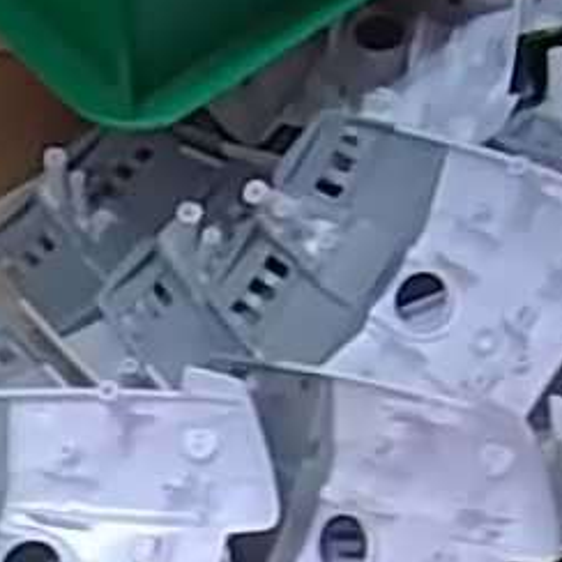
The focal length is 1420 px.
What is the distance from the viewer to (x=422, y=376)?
394 mm

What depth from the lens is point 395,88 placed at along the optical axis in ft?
1.456

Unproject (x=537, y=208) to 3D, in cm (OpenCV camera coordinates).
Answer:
(7.0, -2.0, 38.4)

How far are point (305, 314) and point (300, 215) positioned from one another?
2.9 cm

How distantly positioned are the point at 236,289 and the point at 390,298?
0.046m

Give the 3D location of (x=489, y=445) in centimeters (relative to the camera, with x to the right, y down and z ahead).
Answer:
(4.9, 3.8, 32.7)

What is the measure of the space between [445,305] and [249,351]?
0.058 m

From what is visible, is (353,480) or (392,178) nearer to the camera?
(353,480)

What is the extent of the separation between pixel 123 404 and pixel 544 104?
154 mm

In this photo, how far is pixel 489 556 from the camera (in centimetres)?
32.6

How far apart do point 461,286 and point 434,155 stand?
0.124ft

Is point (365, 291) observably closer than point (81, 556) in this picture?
No

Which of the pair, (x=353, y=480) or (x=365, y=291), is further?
(x=365, y=291)

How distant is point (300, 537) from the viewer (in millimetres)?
363

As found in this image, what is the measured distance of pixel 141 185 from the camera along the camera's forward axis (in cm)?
45.8

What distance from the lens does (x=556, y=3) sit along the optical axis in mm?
467

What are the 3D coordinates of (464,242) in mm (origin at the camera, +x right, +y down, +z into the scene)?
(51, -11, 396)

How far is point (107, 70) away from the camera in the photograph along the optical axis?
36.4 centimetres

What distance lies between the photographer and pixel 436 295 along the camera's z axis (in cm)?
40.0

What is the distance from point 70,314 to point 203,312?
43 mm

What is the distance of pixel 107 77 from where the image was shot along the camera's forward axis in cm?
36.5
